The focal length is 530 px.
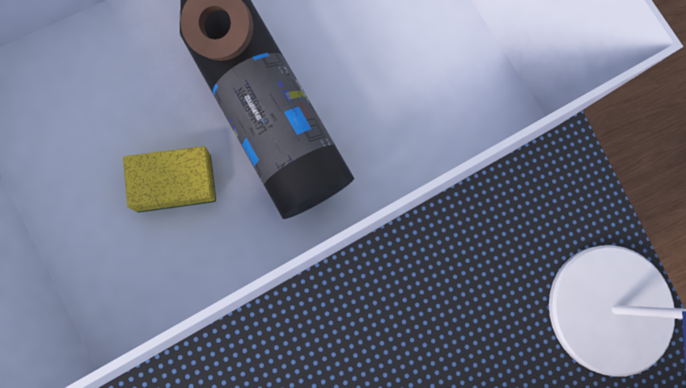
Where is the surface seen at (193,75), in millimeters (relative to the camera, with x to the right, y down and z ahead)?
(-176, -139, 621)

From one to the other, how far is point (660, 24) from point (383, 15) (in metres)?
0.32

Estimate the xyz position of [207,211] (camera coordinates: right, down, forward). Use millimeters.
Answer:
(-153, 20, 595)

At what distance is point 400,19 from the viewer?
0.66m

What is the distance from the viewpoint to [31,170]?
1.922 feet

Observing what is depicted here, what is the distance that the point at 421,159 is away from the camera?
0.63m

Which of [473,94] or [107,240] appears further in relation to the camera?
[473,94]

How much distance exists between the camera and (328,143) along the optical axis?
0.55 meters

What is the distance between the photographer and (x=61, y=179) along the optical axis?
1.925 feet

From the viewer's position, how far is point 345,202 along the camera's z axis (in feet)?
2.00

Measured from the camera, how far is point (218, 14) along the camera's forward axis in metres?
0.54

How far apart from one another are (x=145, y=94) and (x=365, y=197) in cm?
28.1

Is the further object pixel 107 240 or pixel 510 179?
pixel 510 179

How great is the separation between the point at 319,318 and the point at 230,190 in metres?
0.18

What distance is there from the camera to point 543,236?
0.63 metres

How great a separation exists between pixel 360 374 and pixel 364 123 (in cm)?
28.7

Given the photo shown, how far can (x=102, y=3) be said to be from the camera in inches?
24.69

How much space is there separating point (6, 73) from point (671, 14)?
1.88 metres

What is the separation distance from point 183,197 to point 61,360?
19.0 cm

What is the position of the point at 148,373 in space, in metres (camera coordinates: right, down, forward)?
(-0.207, 0.191, 0.562)

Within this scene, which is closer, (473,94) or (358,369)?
(358,369)
